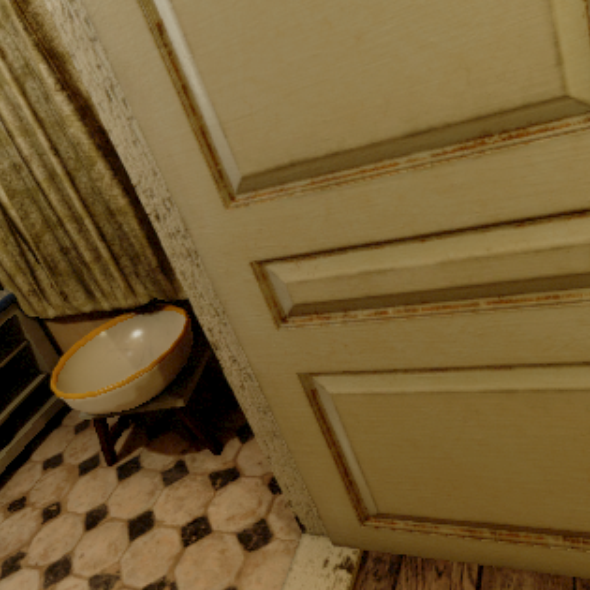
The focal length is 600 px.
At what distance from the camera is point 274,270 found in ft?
5.05

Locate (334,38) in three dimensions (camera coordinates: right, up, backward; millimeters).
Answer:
(72, 500, -1157)

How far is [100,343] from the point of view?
9.78ft

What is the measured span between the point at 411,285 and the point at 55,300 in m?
2.32

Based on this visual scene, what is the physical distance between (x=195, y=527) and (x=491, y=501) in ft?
3.98

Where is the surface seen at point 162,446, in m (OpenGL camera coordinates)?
(-0.67, -0.74, -2.93)

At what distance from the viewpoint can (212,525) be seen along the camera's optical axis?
2.39 metres

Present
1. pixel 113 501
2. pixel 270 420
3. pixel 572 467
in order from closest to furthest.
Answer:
pixel 572 467 → pixel 270 420 → pixel 113 501

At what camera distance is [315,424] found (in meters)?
1.79

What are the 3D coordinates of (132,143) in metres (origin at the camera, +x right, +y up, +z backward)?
(-0.42, 0.39, -1.49)

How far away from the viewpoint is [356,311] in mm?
1537

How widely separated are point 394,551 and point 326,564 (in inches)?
9.0

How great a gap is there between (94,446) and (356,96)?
255 centimetres

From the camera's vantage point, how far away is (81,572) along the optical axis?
239cm

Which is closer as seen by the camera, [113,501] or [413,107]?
[413,107]

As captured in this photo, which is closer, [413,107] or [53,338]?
[413,107]

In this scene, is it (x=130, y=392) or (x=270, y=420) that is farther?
(x=130, y=392)

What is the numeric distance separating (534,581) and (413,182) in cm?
126

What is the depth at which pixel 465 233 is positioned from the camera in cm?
132

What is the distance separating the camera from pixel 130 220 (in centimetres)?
256

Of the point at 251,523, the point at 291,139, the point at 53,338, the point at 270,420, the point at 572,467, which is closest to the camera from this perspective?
the point at 291,139

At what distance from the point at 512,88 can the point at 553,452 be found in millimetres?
901

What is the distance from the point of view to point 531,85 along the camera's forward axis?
1.10 m
